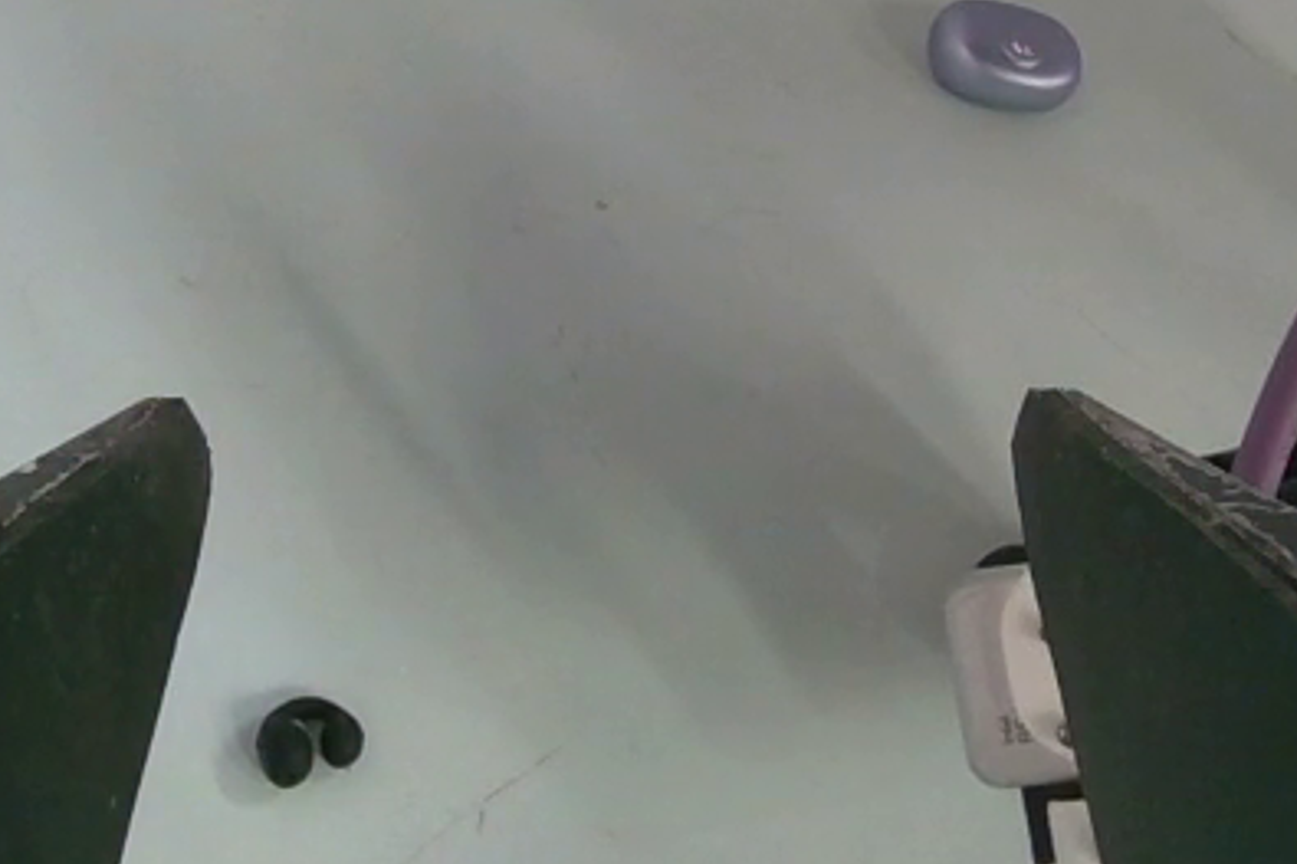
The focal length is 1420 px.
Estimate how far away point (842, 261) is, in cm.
51.7
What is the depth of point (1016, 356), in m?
0.51
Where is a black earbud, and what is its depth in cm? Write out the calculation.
Position in the image: (307, 737)
Endpoints: (256, 756), (354, 720)
Apparent size = √((354 − 256)² + (756 − 720)²) = 104 px
Physical size ≈ 2.6 cm
Depth = focal length × physical size ÷ apparent size = 1420 × 2.6 ÷ 104 = 35.5 cm
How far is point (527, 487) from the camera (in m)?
0.43
